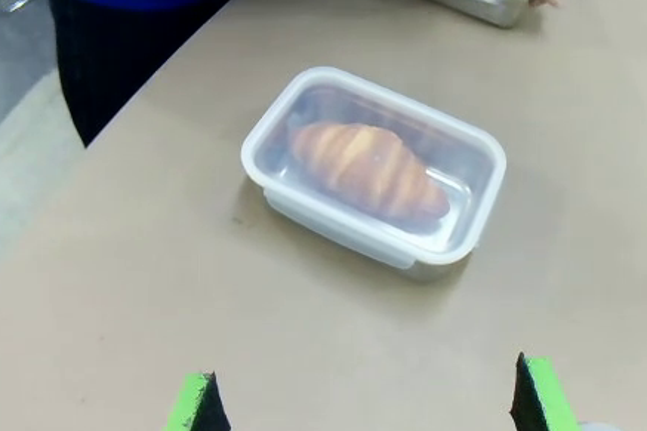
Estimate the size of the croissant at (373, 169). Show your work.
True size ≈ 14.5 cm
Edges: (293, 132), (447, 203)
Size in the image = √((447 - 293)² + (203 - 132)²) = 170 px
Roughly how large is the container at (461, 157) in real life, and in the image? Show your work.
True size ≈ 19.3 cm
Edges: (259, 122), (486, 219)
Size in the image = √((486 - 259)² + (219 - 122)²) = 247 px
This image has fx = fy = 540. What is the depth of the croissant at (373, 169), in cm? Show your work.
Distance from the camera = focal length · true size / size in the image = 540 · 14.5 / 170 = 46.1 cm
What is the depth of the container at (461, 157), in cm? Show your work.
Distance from the camera = focal length · true size / size in the image = 540 · 19.3 / 247 = 42.2 cm
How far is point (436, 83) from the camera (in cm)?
53.8
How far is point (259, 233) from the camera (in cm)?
43.3
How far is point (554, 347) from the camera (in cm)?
40.9
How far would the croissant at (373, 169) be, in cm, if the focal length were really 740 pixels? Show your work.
Distance from the camera = focal length · true size / size in the image = 740 · 14.5 / 170 = 63.1 cm
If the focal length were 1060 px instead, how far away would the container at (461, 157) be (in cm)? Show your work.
Distance from the camera = focal length · true size / size in the image = 1060 · 19.3 / 247 = 82.8 cm
